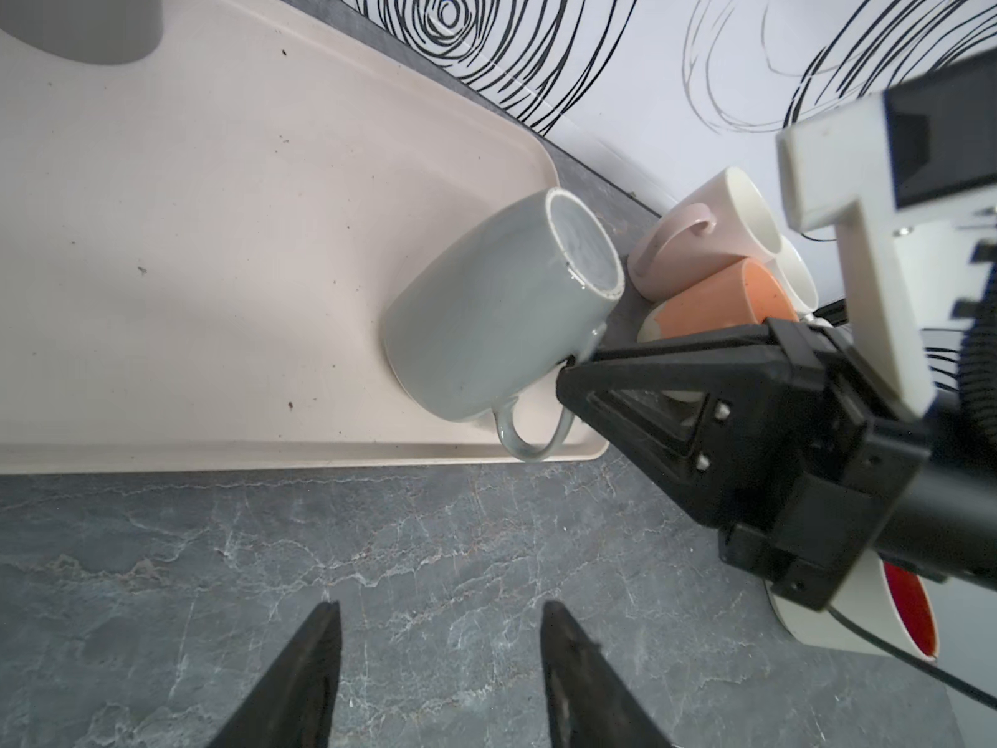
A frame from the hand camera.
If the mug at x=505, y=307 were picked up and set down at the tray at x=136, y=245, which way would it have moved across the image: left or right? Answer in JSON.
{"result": "left"}
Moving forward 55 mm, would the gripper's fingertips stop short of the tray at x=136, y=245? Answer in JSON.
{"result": true}
